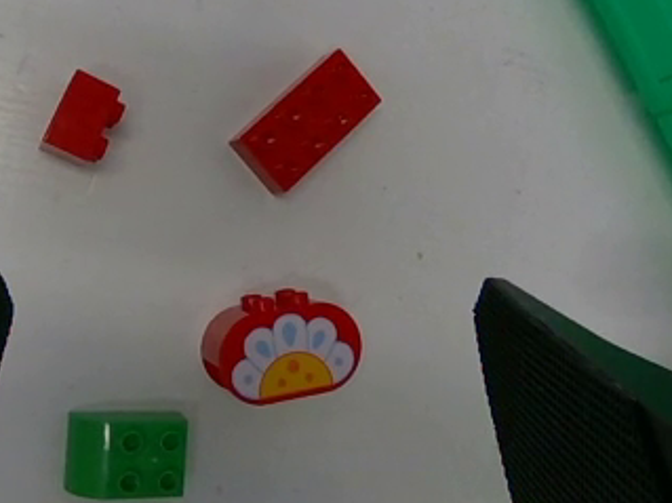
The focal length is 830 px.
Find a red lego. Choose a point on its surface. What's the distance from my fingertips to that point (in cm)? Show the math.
Where the fingertips would meet: at (237, 288), depth ≈ 14.9 cm
Red lego: at (331, 99), depth ≈ 36.4 cm
Ahead = object depth - fingertip depth = 36.4 - 14.9 = 21.5 cm
Right of the fingertips ≈ 3.3 cm
Down from the fingertips ≈ -5.8 cm
Straight-line distance = √(ahead² + right² + down²) = √(21.5² + 3.3² + (-5.8)²) = 22.5 cm
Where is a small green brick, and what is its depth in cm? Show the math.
Location: (127, 453)
Opposite edges: (66, 454), (184, 454)
Size in pixels = 184 - 66 = 118 px
True size ≈ 4.8 cm
Depth = focal length · true size / size in pixels = 830 · 4.8 / 118 = 33.8 cm
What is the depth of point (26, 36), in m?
0.343
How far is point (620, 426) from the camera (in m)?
0.088
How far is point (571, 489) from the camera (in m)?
0.102
